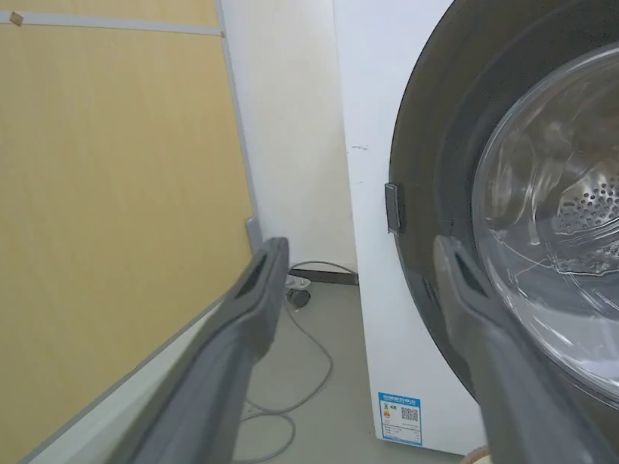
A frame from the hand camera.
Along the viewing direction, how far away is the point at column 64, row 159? 70.6 centimeters
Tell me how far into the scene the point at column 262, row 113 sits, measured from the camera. 105.4 centimeters
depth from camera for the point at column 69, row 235 73.3 centimeters
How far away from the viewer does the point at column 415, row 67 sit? 35.4 centimeters
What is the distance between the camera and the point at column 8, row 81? 61.7 centimeters
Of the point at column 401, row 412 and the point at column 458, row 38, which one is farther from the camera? The point at column 401, row 412
